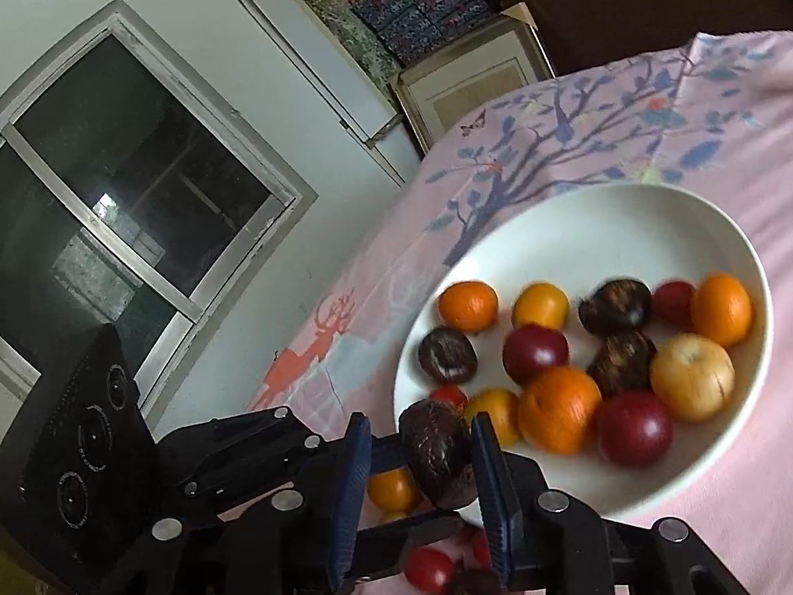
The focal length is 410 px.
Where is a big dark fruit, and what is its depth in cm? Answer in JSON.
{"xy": [445, 350], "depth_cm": 28.2}
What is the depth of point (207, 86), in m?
1.08
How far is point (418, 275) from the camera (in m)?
0.44
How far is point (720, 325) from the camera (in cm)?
15.8
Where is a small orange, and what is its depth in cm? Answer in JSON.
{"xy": [720, 305], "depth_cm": 15.8}
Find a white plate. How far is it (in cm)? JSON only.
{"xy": [654, 234], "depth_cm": 24.7}
